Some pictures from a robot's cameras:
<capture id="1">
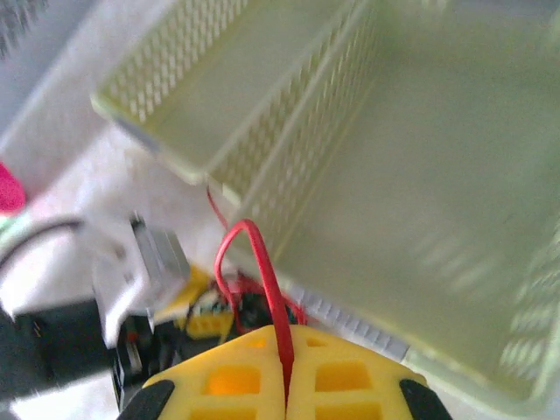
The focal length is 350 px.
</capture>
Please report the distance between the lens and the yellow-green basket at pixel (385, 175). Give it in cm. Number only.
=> 32.0
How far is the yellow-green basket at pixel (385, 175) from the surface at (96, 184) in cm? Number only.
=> 36.0
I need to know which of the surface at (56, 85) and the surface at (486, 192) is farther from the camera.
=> surface at (56, 85)
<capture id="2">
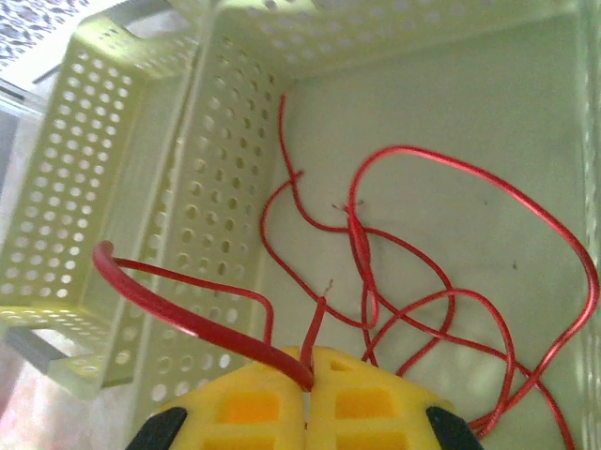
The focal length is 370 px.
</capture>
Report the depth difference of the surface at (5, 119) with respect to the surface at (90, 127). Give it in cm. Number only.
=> 28.6
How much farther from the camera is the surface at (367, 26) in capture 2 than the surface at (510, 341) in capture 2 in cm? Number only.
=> 5.9
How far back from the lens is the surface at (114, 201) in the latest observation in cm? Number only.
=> 39.6
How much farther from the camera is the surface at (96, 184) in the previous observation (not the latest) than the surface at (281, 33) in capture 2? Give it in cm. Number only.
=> 19.4
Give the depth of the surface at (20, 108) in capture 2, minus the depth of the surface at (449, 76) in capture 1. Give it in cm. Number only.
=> 34.1
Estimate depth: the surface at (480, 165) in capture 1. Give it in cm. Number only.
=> 29.5
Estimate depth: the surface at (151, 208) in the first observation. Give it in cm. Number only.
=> 40.0
